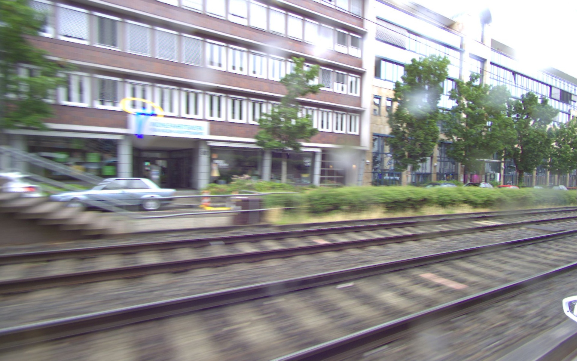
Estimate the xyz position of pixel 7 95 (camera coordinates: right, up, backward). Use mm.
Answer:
(-11436, 3372, -11958)

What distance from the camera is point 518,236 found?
7803mm

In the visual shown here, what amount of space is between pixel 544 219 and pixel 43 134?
2558 cm

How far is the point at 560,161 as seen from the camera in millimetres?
39588

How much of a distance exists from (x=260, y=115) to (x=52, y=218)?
42.4 feet

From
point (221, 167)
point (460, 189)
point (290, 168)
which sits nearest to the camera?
point (460, 189)

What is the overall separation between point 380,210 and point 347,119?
16058 mm

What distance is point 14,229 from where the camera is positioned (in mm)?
5918

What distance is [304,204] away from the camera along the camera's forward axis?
34.6 ft

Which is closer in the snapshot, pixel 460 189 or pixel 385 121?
pixel 460 189

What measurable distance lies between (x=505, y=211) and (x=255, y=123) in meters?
15.4

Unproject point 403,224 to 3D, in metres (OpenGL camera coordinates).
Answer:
(3.70, -1.32, -9.69)

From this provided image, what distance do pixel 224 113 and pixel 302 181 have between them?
786 centimetres

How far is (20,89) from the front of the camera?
11778mm

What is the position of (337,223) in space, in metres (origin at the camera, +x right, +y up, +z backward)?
(1.49, -1.24, -9.36)

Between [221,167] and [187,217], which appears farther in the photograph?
[221,167]

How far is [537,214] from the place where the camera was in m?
14.0

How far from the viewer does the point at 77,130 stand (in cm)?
1531

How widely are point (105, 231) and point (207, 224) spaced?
7.28ft

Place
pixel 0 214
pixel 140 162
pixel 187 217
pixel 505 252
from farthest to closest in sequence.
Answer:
1. pixel 140 162
2. pixel 187 217
3. pixel 505 252
4. pixel 0 214

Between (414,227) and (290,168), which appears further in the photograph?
(290,168)

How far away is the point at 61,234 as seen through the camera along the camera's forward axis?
6.26 meters

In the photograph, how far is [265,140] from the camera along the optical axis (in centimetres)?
1713
